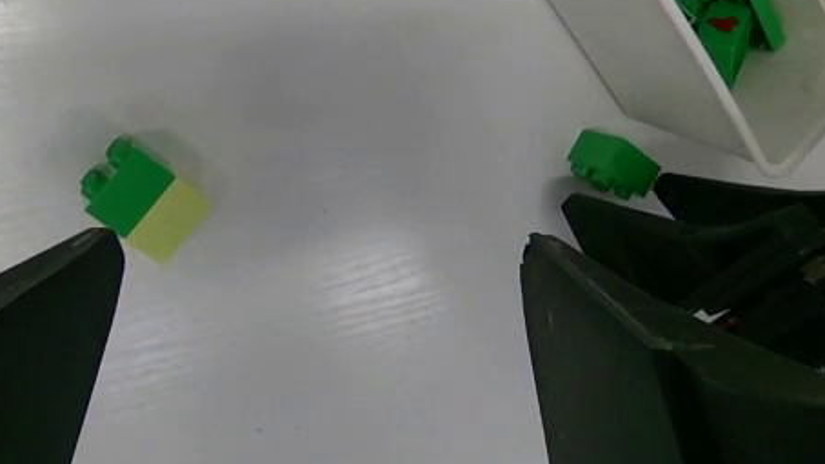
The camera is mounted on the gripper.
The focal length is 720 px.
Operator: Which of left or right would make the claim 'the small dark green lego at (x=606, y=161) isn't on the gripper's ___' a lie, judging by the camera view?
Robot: Right
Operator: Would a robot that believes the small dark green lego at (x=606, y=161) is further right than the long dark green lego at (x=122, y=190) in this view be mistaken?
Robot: No
